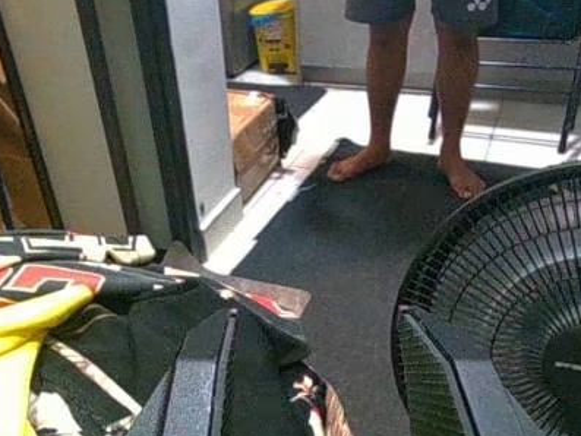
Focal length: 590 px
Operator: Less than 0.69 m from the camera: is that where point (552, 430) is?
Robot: yes
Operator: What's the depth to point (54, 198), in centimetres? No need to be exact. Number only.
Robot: 111
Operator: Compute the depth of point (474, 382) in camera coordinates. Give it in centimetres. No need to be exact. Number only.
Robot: 8
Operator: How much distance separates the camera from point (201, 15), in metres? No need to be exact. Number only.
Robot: 1.13
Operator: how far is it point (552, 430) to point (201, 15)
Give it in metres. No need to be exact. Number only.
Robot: 0.93
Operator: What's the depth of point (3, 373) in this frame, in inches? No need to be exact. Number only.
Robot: 9
